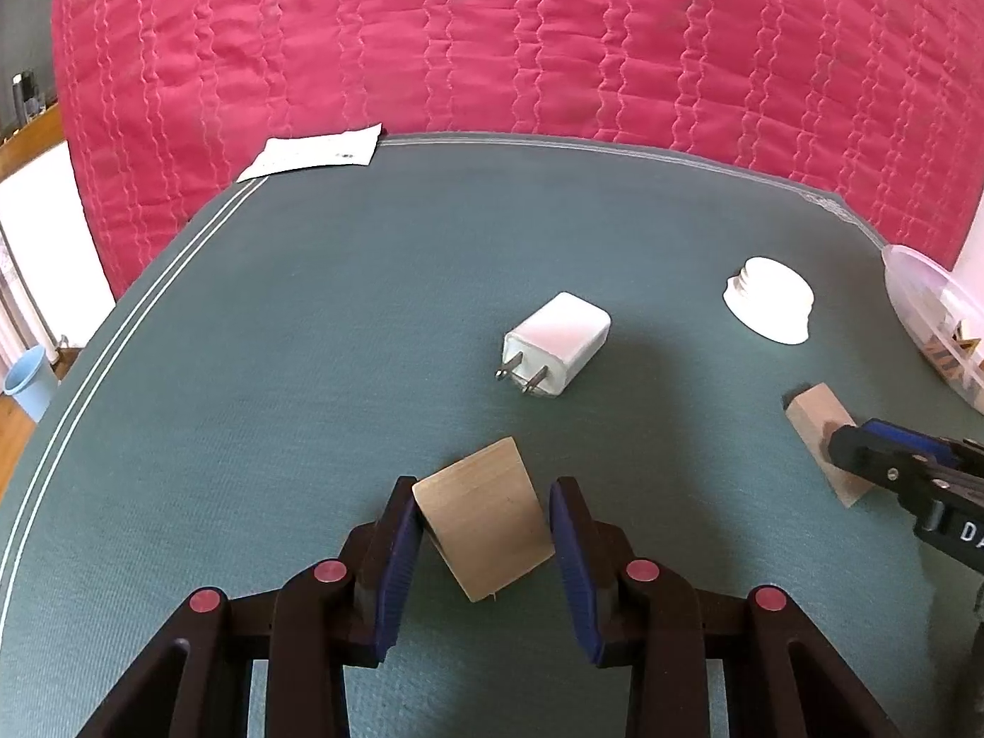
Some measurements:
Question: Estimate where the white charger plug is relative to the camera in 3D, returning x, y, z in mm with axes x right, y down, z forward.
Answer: (27, -13, 177)

